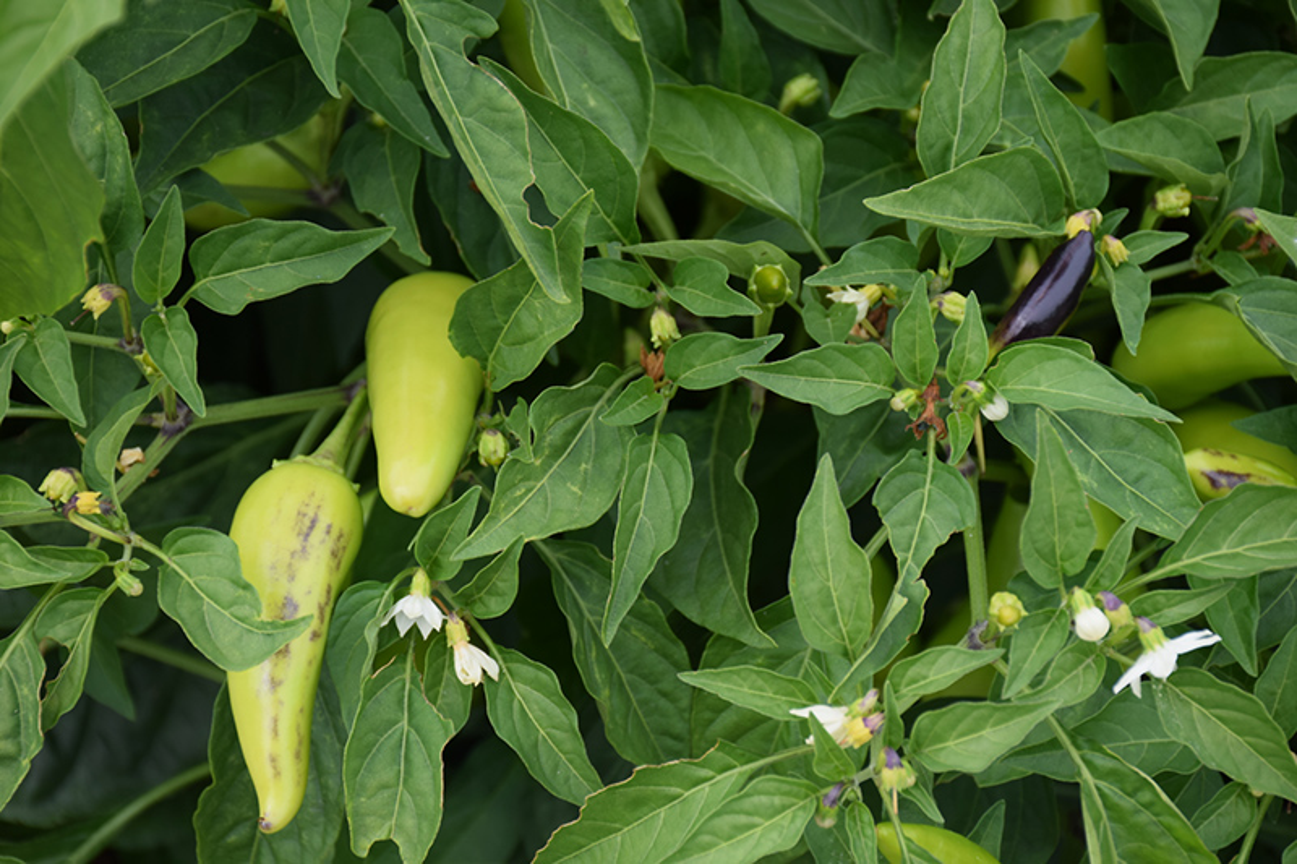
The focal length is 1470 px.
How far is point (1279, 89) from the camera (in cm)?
39.1
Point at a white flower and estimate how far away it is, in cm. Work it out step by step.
Position in the image: (1161, 654)
Endpoints: (1112, 686), (1210, 631)
Apparent size = √((1210 − 1112)² + (686 − 631)²) = 112 px
Real size ≈ 2.4 cm
Depth = focal length × real size ÷ apparent size = 1470 × 2.4 ÷ 112 = 31.5 cm
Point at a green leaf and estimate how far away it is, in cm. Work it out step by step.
Position in the image: (714, 524)
Endpoints: (714, 631), (720, 391)
Apparent size = √((720 − 714)² + (631 − 391)²) = 240 px
Real size ≈ 6.1 cm
Depth = focal length × real size ÷ apparent size = 1470 × 6.1 ÷ 240 = 37.4 cm
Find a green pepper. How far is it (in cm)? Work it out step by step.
Position in the image: (289, 587)
Endpoints: (266, 830), (305, 457)
Apparent size = √((305 − 266)² + (830 − 457)²) = 375 px
Real size ≈ 9.0 cm
Depth = focal length × real size ÷ apparent size = 1470 × 9.0 ÷ 375 = 35.3 cm
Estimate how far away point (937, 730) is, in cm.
31.8
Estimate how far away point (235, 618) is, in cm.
32.5
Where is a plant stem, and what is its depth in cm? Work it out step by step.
Position in the image: (976, 560)
Endpoints: (973, 475), (978, 620)
Apparent size = √((978 − 973)² + (620 − 475)²) = 145 px
Real size ≈ 3.5 cm
Depth = focal length × real size ÷ apparent size = 1470 × 3.5 ÷ 145 = 35.5 cm
